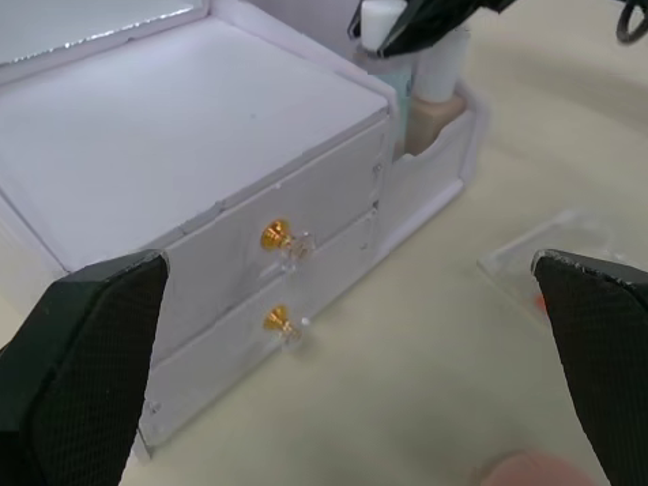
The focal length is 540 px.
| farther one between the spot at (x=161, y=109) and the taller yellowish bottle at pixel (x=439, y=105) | The taller yellowish bottle at pixel (x=439, y=105). |
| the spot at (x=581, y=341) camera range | 0.088 metres. |
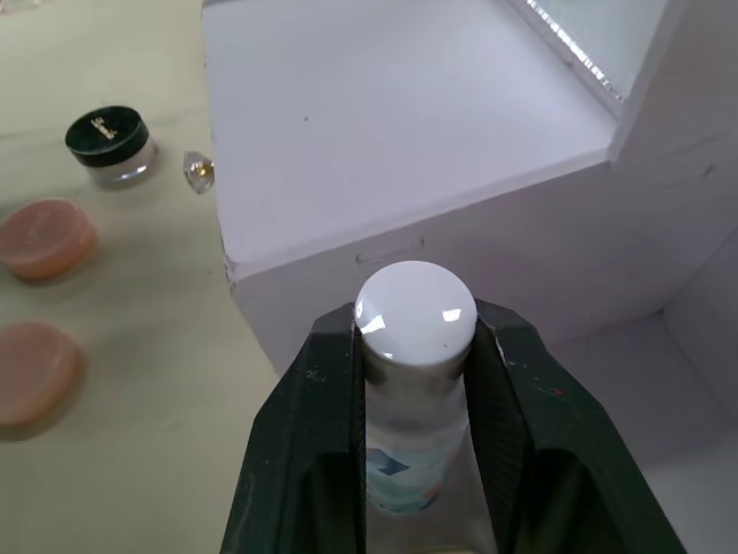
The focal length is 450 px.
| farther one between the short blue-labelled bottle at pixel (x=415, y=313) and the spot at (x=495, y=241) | The spot at (x=495, y=241). |
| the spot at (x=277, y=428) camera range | 0.063 metres. |
